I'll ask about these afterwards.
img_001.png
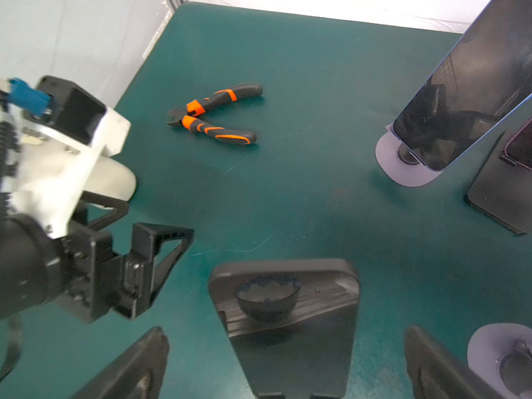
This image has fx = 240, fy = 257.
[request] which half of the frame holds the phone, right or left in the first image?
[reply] Right
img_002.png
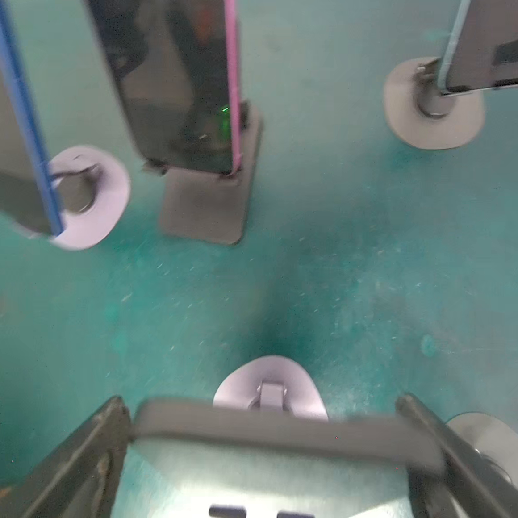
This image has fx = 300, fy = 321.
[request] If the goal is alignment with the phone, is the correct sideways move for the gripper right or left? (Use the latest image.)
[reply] Left
